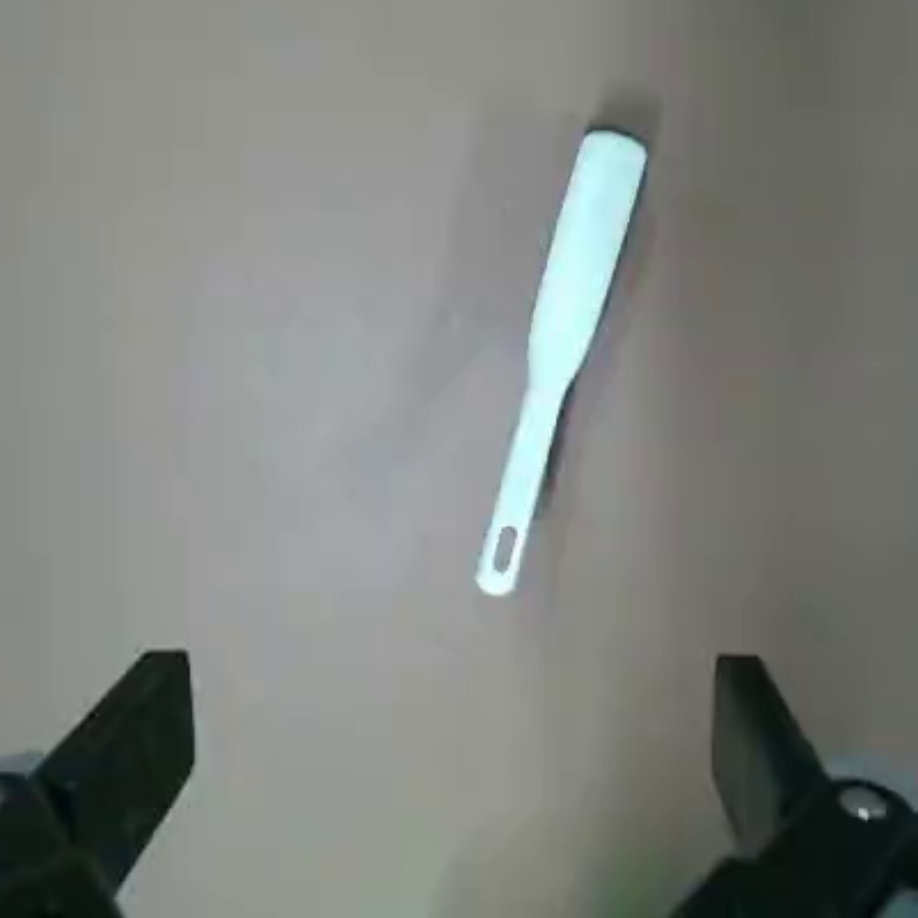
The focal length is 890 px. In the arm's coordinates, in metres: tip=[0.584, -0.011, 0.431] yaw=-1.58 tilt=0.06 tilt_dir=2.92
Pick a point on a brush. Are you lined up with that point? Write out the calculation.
Brush: at (548, 355)
Going straight down, the gripper lands at: (512, 337)
Error right in the picture ≈ 0.022 m
Error up in the picture ≈ -0.004 m
Picture right, in the arm's axes = (cos(yaw), sin(yaw)) = (cos(-1.58), sin(-1.58)) = (-0.009, -1.000)
Picture up, in the arm's axes = (-sin(yaw), cos(yaw)) = (1.000, -0.009)
Move = error right × picture right + error up × picture up = 0.022 × (-0.009, -1.000) + (-0.004) × (1.000, -0.009) = (-0.004, -0.022) m
New position = tip + move = (0.584, -0.011) + (-0.004, -0.022) = (0.580, -0.033) m
Length of the move = √((-0.004)² + (-0.022)²) = 0.022 m
Lined up (within 0.02 m)? 0.022 ≥ 0.02, so no
